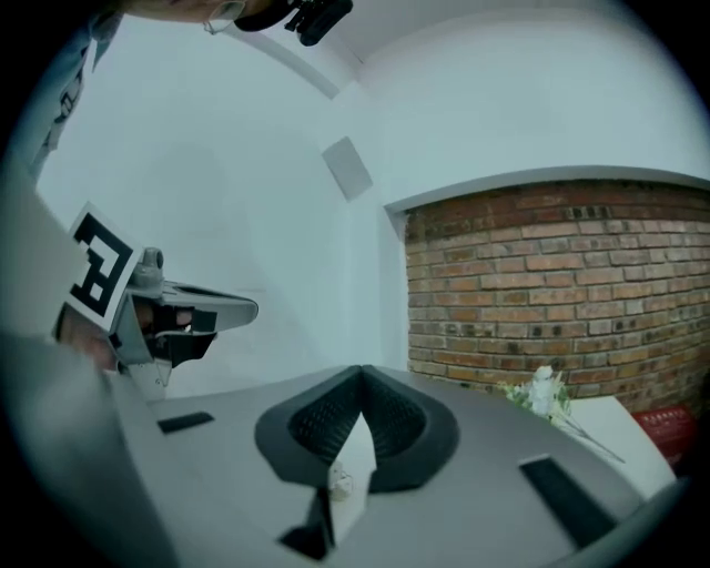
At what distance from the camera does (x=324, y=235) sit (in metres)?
0.604

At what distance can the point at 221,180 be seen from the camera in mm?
327

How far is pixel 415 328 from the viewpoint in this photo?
0.700 m

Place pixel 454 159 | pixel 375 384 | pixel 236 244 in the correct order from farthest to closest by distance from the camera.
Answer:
1. pixel 454 159
2. pixel 236 244
3. pixel 375 384

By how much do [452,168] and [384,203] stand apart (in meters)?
0.291

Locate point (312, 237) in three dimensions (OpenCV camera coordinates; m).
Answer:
(-0.159, -0.154, 0.561)

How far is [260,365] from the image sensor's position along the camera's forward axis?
389mm

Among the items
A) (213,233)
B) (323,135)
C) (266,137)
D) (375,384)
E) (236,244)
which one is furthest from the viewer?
(323,135)

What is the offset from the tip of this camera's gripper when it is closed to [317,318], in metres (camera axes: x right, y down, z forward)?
(-0.131, 0.072, 0.449)

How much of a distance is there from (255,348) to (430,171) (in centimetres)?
80.9

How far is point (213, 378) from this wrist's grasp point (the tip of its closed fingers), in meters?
0.423

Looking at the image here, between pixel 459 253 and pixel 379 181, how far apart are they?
0.443 meters

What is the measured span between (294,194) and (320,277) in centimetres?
29.9

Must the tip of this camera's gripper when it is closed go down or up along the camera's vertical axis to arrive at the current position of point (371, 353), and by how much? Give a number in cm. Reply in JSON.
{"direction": "down", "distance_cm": 20.9}

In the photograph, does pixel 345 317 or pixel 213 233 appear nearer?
pixel 213 233

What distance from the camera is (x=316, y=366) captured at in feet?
1.750

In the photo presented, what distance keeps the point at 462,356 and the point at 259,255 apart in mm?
787

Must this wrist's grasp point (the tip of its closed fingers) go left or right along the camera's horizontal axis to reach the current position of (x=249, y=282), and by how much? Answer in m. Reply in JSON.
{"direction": "left", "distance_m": 0.277}

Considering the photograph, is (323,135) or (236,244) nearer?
(236,244)

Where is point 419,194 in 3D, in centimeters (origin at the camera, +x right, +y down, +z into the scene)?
(23.2, -32.9, 56.7)

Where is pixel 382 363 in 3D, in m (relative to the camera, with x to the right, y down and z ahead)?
(0.088, 0.296, 0.573)

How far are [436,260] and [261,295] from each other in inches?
25.68

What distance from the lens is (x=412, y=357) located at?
2.287ft

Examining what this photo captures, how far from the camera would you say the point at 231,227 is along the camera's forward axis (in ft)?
1.175

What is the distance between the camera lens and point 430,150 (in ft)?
1.697

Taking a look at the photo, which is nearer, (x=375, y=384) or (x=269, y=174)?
(x=375, y=384)

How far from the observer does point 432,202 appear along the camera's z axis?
674 millimetres
